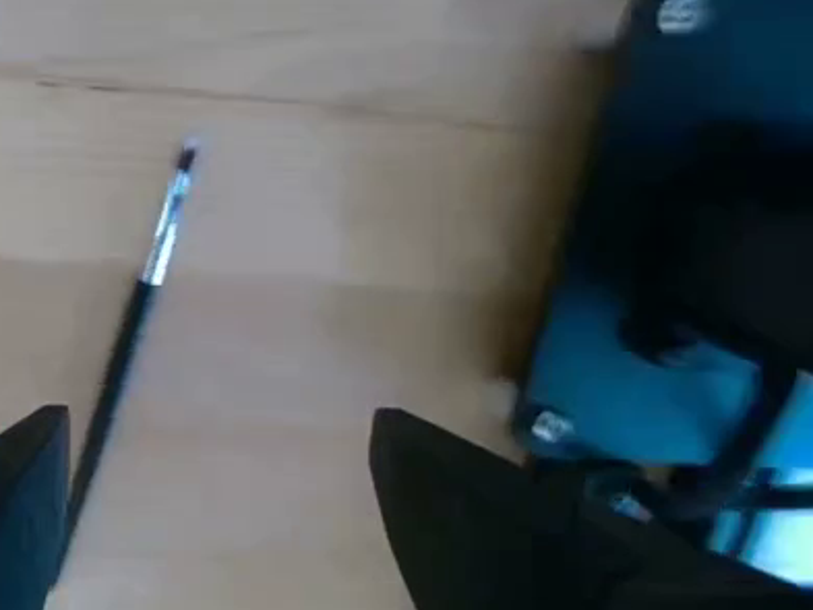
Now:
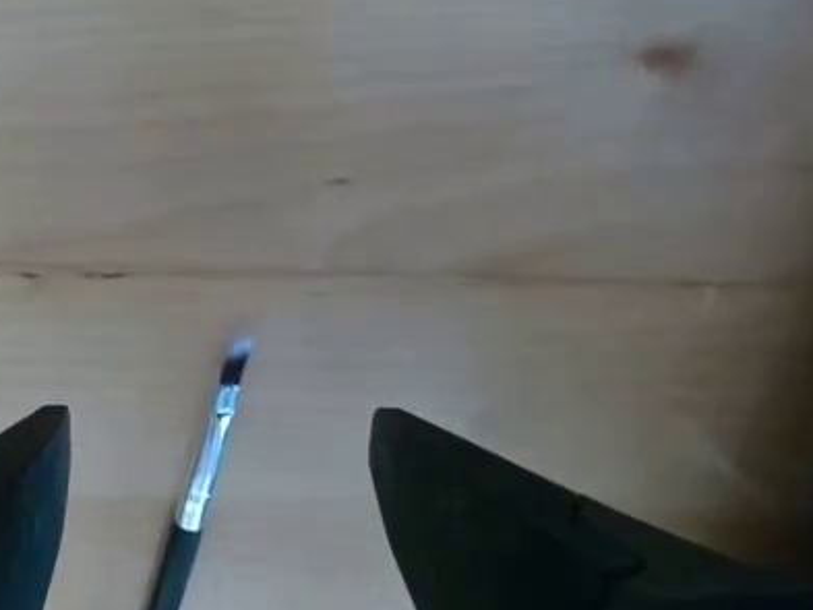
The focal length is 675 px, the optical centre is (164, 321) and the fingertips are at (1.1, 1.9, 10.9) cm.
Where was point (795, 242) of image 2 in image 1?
[529, 101]
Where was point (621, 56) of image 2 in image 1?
out of view
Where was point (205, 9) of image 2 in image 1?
out of view
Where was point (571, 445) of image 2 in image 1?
[398, 239]
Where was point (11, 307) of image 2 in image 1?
[32, 107]
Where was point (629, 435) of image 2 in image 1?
[434, 232]
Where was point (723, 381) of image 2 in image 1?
[490, 194]
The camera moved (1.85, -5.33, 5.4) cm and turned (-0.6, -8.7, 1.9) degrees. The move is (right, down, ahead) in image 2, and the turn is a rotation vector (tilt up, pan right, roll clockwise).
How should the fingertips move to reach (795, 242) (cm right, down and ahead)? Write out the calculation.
Match in image 1: (529, 101)
Lens distortion: small
Corrected for the turn = (529, 101) rotated by (0.6, 8.7, -1.9) degrees = (667, 55)
Disparity in y = 55 - 242 = -187 px
Pixels from centre = 55 - 321 = -266 px
Depth = (focal length × move down - pixels from centre × move ahead) / disparity = (675 × (-5.33) - (-266) × 5.4) / (-187) = (-3597.75 - (-1436.4)) / (-187) = -2161.35 / (-187) = 11.6 cm
Right of the camera ≈ 11.0 cm
Down from the camera ≈ -1.4 cm
Offset = (right, down, depth) - fingertips = (11.0, -1.4, 11.6) - (1.1, 1.9, 10.9) = (9.9, -3.3, 0.7) cm
If I closed now, would that point be between the fingertips? no
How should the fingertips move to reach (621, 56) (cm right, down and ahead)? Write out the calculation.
Match in image 1: out of view, so can't triangulate
Depth ≈ 10.4 cm
Right of the camera = (x - centre x) × depth / focal length = (621 - 164) × 10.4 / 675 = 7.0 cm
Down from the camera = (y - centre y) × depth / focal length = (56 - 321) × 10.4 / 675 = -4.1 cm
Offset = (right, down, depth) - fingertips = (7.0, -4.1, 10.4) - (1.1, 1.9, 10.9) = (5.9, -6.0, -0.5) cm
If I closed now, would that point be between the fingertips? no
